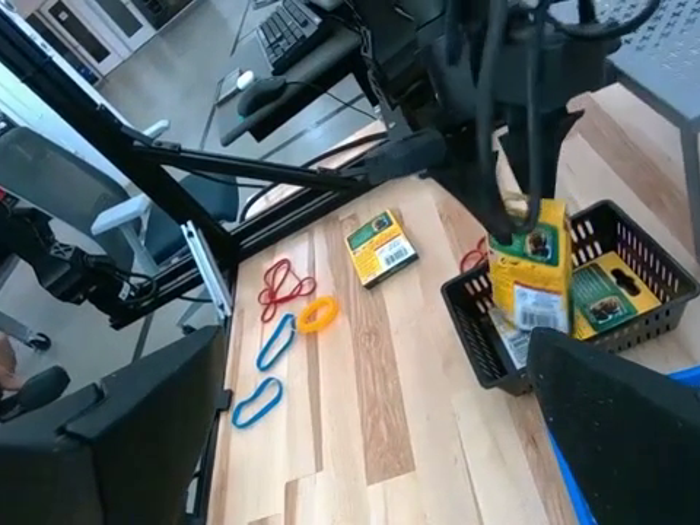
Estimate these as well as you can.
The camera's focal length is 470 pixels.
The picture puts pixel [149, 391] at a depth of 7.1 centimetres.
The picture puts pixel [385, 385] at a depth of 45.6 centimetres.
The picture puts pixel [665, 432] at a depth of 6.9 centimetres.
